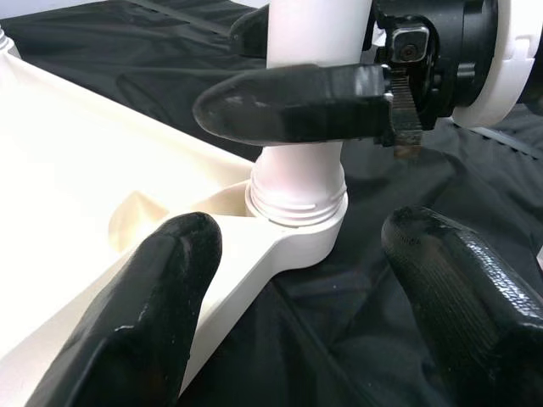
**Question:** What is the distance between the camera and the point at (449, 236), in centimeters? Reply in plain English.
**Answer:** The point at (449, 236) has a depth from the camera of 7 cm.

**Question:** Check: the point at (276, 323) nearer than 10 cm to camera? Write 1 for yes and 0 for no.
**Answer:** 0

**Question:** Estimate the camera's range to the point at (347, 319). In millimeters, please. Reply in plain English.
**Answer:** Seen from the camera, the point at (347, 319) lies at a depth of 176 mm.

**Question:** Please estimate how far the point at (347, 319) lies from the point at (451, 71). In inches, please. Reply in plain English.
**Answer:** Straight-line distance, the point at (347, 319) to the point at (451, 71): 5 in.

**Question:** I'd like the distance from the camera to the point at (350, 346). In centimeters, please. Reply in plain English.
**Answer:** The point at (350, 346) has a depth from the camera of 16 cm.

